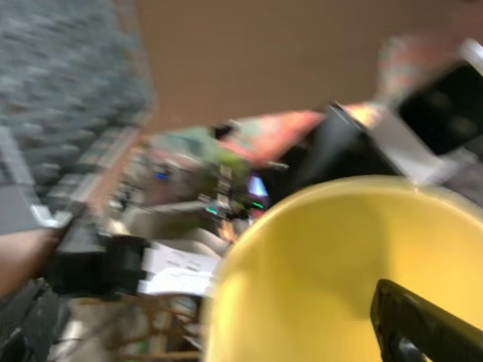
> After a horizontal flip of this photo, the yellow cup would be on which side of the gripper: right or left?
left
> Rotate the picture 90 degrees anticlockwise: which edge, top or bottom, is the yellow cup now closer to?
top
